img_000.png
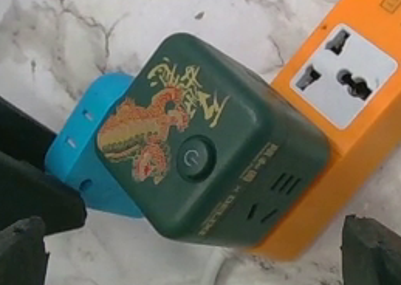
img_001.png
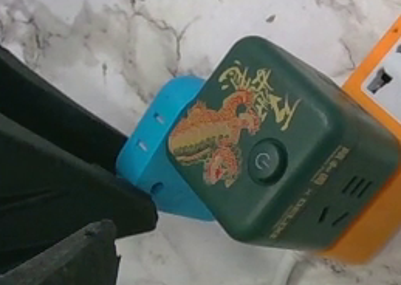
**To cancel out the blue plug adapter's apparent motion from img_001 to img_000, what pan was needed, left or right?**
Left

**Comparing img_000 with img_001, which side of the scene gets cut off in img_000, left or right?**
Left

